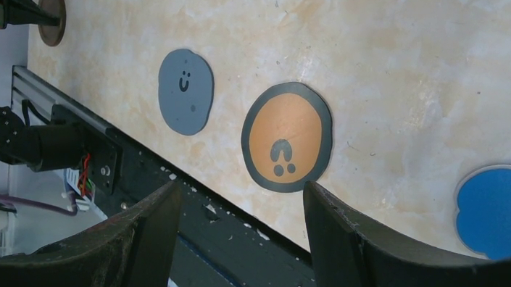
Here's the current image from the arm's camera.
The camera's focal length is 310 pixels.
Which way should I jog the tool to line it up with the black-and-yellow coaster seen at (287, 139), left or right? Tell me briefly.
From what I can see, right.
How far must the jaws travel forward to reach the level of the black-and-yellow coaster seen at (287, 139)? Tell me briefly.
Approx. 85 millimeters.
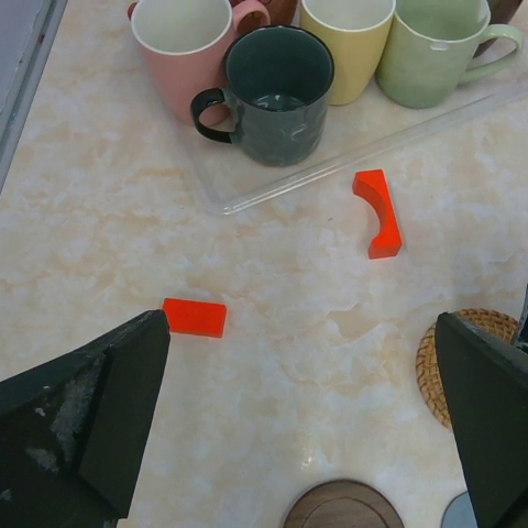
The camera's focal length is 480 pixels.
Which way should I jog the tool to line it up with the small red block seen at (195, 316), left or right? Tell me briefly.
From what I can see, left.
How far must the jaws travel forward to reach the level of the small red block seen at (195, 316)? Tell me briefly.
Approx. 132 millimeters.
